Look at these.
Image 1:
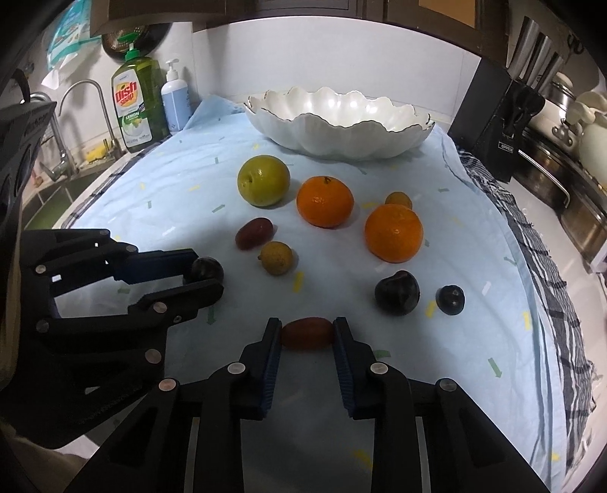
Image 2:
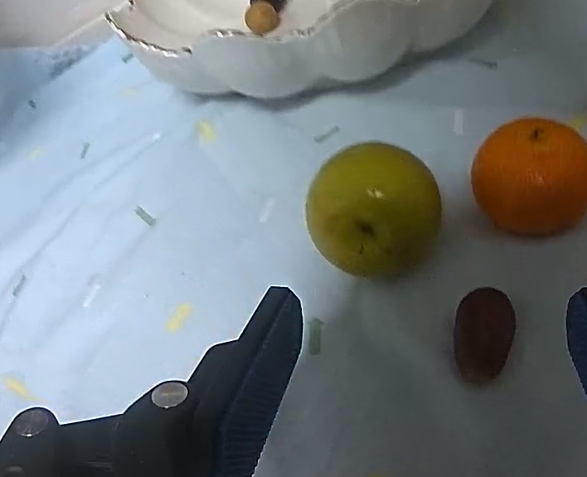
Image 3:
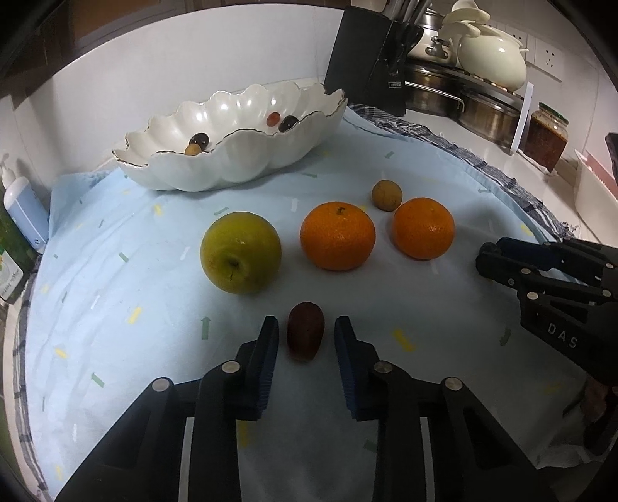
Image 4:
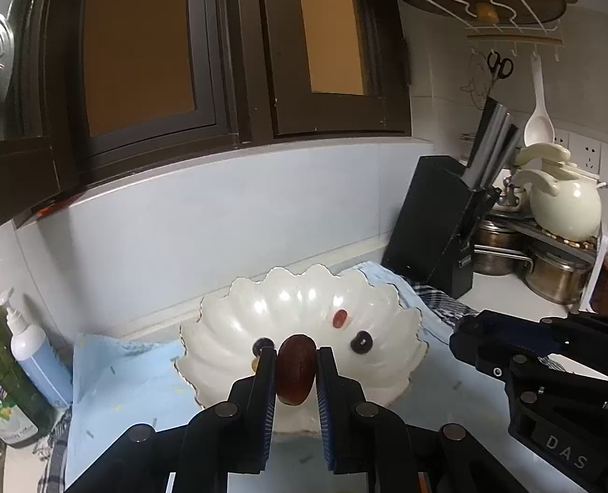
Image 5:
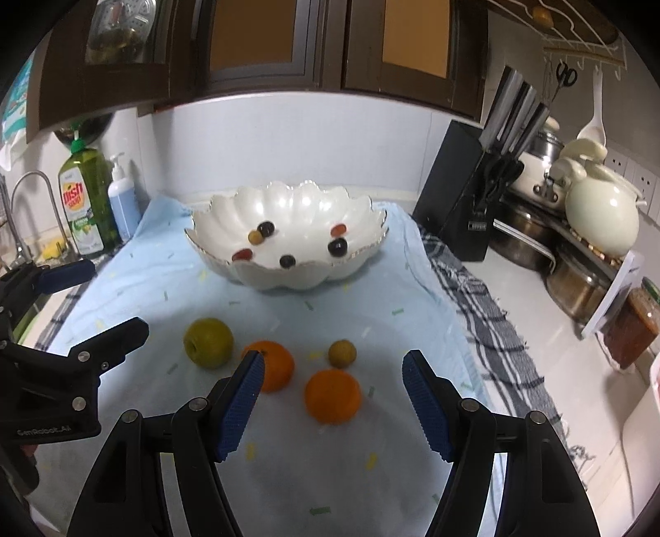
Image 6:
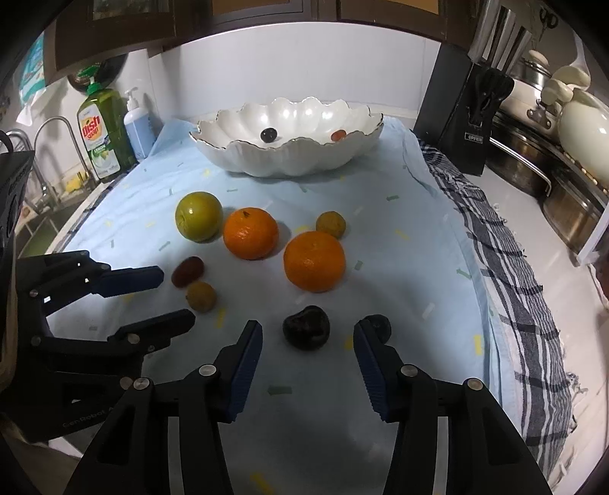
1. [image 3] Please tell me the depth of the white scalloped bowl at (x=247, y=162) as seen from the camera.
17.2 centimetres
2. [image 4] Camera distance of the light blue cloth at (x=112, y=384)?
29.2 centimetres
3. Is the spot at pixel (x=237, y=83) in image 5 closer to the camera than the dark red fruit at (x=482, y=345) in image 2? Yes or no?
no
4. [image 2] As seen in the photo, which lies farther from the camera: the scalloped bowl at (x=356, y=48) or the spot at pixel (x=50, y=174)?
the spot at pixel (x=50, y=174)
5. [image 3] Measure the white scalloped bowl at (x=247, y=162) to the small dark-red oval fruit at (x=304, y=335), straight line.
13.7 centimetres
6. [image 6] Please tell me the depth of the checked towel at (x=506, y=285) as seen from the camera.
16.3 centimetres
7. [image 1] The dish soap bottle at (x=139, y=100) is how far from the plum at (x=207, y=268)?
45.5 centimetres
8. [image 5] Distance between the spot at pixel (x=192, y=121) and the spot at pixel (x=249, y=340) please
40.4 centimetres
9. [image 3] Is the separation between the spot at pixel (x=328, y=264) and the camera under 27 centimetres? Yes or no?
yes
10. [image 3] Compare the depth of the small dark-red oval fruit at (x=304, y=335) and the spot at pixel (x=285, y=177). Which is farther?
the spot at pixel (x=285, y=177)
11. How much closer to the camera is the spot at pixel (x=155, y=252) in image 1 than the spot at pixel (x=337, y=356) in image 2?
5.0 centimetres
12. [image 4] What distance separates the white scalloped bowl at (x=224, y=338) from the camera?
35.3 centimetres
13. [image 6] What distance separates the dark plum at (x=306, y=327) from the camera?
13.3 centimetres
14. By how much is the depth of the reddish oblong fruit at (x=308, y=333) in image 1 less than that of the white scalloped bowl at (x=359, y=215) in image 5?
28.3 centimetres
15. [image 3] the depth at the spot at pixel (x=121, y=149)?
18.8 centimetres
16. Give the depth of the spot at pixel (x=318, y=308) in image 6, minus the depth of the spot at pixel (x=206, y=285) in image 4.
-25.8 centimetres
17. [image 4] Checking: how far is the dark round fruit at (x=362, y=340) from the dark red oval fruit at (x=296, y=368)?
24.6 centimetres
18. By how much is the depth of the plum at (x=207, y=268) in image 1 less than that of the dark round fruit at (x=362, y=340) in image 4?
19.6 centimetres
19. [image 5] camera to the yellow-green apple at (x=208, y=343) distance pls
19.4 centimetres
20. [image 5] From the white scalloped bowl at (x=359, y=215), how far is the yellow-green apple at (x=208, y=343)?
29.8 centimetres
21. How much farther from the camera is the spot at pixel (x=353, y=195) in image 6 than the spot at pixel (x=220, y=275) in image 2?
3.3 centimetres
